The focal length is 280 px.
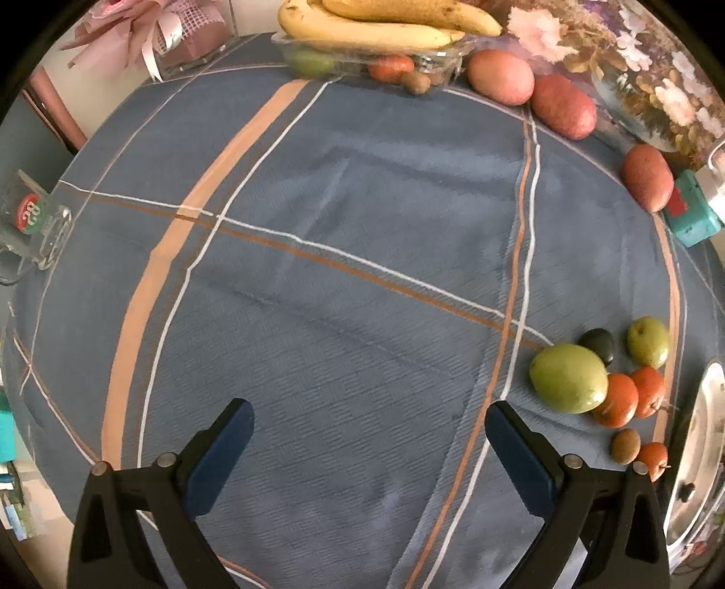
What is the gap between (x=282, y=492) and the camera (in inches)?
4.82

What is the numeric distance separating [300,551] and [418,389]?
117 millimetres

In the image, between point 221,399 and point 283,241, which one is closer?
point 221,399

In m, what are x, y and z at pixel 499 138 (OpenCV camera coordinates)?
(0.114, -0.154, 0.183)

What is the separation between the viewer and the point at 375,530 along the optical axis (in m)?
0.118

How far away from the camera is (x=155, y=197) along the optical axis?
0.542 ft

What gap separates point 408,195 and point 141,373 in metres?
0.208

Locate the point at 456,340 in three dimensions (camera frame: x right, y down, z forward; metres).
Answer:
(0.049, 0.012, 0.144)

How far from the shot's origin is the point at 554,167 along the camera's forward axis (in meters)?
0.179

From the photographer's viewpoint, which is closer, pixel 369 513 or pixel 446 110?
pixel 369 513

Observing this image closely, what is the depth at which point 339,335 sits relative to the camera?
14.3 cm

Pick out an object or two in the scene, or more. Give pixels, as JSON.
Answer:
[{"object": "teal box", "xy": [693, 210]}, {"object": "glass mug", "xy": [36, 222]}]

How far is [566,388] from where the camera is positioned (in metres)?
0.113

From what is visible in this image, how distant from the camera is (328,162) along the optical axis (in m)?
0.170

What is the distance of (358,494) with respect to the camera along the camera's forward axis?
0.124 metres

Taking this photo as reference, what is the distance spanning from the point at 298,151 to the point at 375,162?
0.058 metres

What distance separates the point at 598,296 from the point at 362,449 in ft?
0.635
